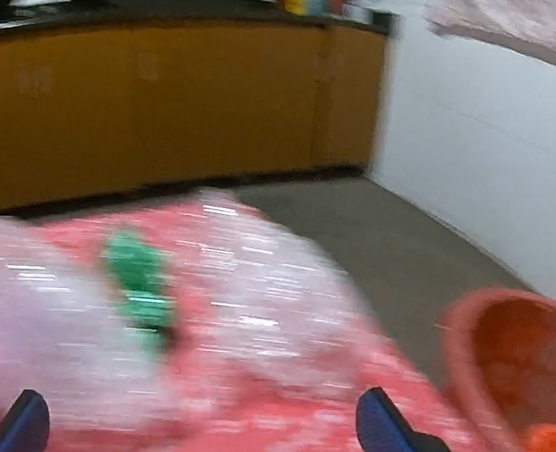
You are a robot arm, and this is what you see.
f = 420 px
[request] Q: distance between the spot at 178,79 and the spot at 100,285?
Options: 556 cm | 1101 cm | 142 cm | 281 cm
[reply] 142 cm
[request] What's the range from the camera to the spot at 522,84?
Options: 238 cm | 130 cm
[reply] 130 cm
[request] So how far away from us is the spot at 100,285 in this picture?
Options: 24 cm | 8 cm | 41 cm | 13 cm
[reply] 24 cm
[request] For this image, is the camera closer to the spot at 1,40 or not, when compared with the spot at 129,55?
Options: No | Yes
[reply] Yes
